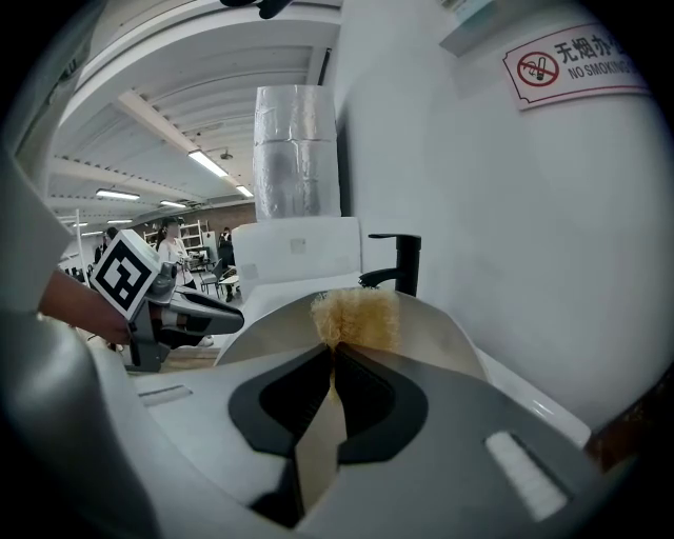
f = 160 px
Input: The pan at (442, 327) — depth? Reply in plain English.
Output: The pan at (442, 327) has a depth from the camera of 173 mm.
Input: Range to the sponge at (355, 316)? Reply in plain English.
Output: The depth of the sponge at (355, 316) is 115 mm.
Input: depth of the tap at (404, 262)
Reply in plain English.
Output: In this image, the depth of the tap at (404, 262) is roughly 249 mm.
Input: Camera distance of the surface at (278, 176)? Reply in plain English.
Output: The estimated depth of the surface at (278, 176) from the camera is 579 mm.
Input: please estimate depth for the surface at (363, 354)
Reply in plain English.
Output: Measured from the camera, the surface at (363, 354) is 88 mm away.
Input: Range to the surface at (234, 139)? Reply in plain English.
Output: The estimated depth of the surface at (234, 139) from the camera is 1917 mm.
